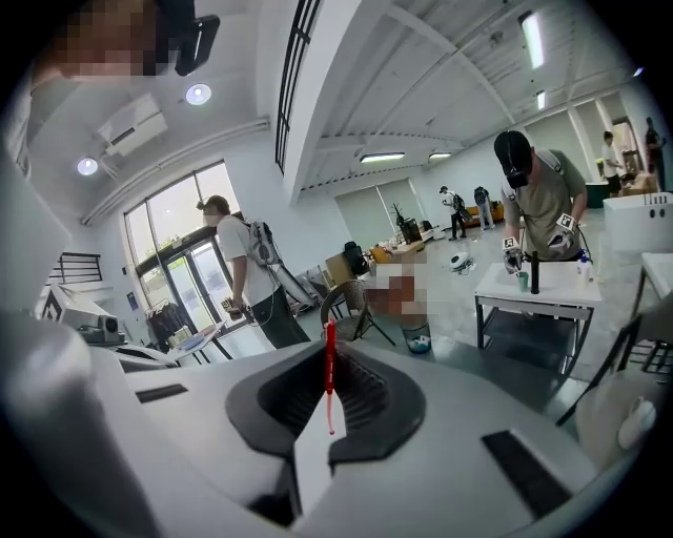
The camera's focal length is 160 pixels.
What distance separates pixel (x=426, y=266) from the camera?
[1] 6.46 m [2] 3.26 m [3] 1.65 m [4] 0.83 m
2
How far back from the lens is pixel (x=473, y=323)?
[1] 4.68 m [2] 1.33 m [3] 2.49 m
2
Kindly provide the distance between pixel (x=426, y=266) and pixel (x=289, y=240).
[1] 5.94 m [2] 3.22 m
2
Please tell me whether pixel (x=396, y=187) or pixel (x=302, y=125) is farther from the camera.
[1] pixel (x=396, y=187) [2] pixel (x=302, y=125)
1
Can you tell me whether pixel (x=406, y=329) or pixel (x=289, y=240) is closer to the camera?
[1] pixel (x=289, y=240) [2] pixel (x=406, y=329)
2
